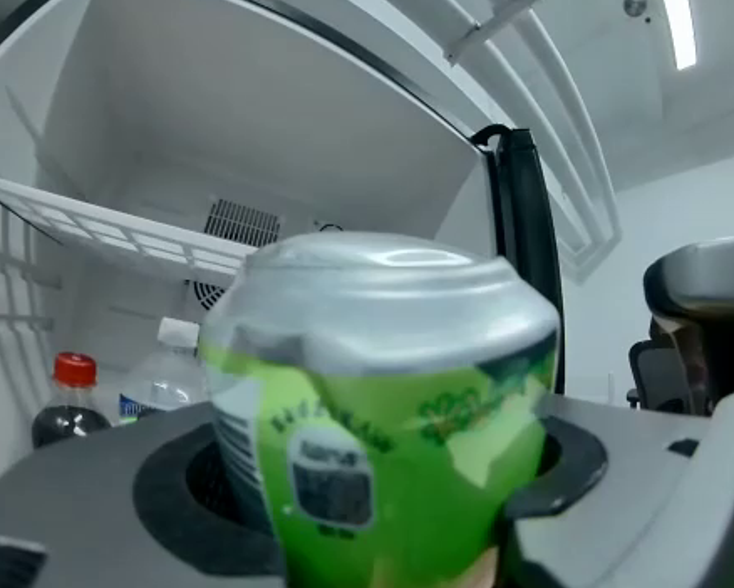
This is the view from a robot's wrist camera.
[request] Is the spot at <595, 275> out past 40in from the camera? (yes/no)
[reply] yes
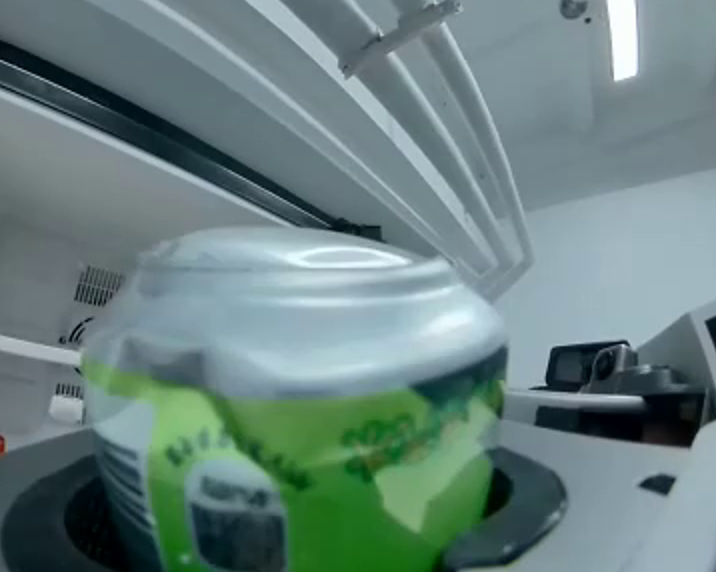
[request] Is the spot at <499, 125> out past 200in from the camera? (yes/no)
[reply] no
